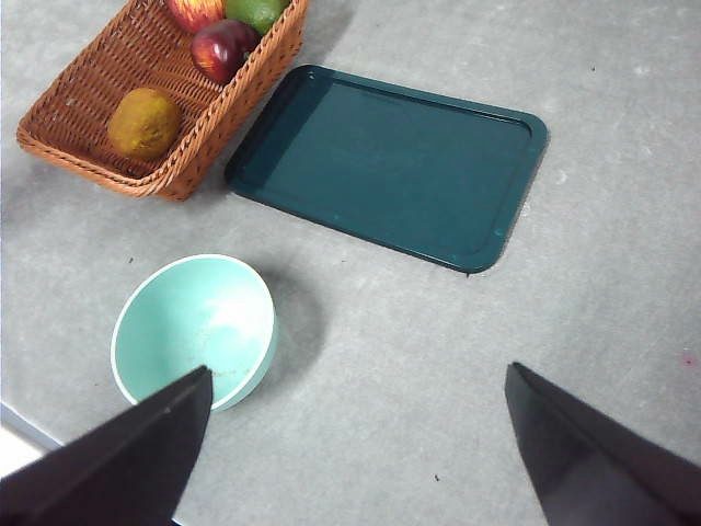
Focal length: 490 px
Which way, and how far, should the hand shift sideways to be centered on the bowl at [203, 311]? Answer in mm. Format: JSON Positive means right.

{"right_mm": -130}

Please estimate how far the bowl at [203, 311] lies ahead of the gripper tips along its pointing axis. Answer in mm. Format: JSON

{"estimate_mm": 263}

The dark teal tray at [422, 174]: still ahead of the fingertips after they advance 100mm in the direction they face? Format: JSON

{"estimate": true}

